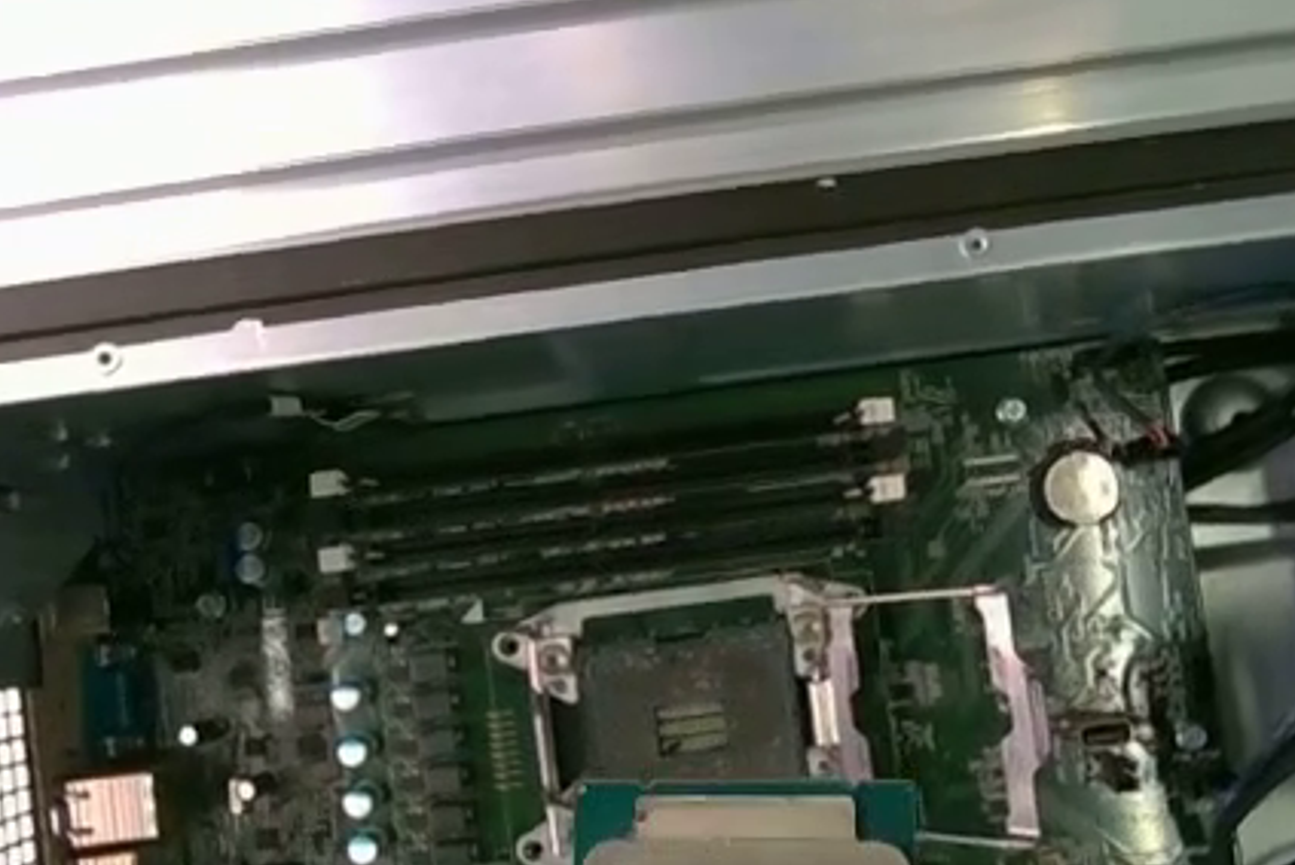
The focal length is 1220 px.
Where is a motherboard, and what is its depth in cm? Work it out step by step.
Position in the image: (398, 628)
Edge pixels: (145, 775), (1209, 712)
Size in pixels = sqrt((1209 - 145)^2 + (775 - 712)^2) = 1066 px
Real size: about 28.3 cm
Distance = focal length * real size / size in pixels = 1220 * 28.3 / 1066 = 32.4 cm
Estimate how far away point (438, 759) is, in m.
0.33
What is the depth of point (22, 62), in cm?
37.2
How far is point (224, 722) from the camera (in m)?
0.33
